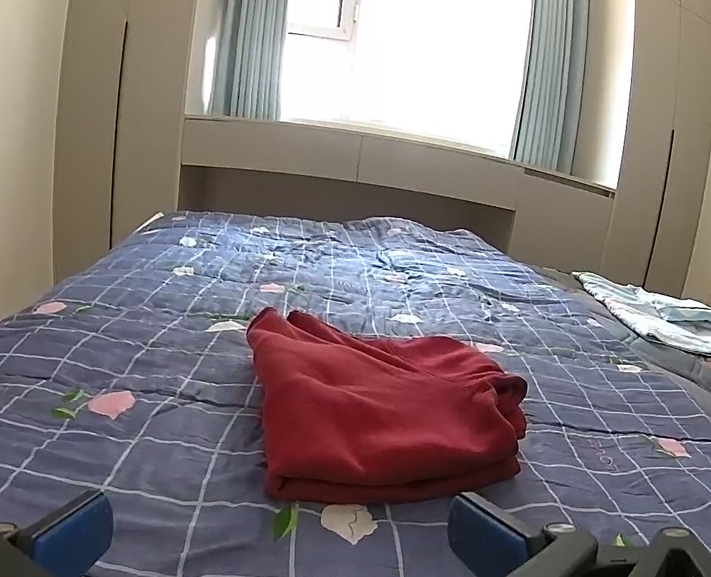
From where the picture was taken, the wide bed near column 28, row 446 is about 0.34 meters away.
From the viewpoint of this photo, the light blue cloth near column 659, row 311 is 1.33 meters away.
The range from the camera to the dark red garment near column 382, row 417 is 0.41 meters.
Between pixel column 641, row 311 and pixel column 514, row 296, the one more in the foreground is pixel column 514, row 296.
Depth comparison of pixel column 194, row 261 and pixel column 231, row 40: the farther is pixel column 231, row 40.
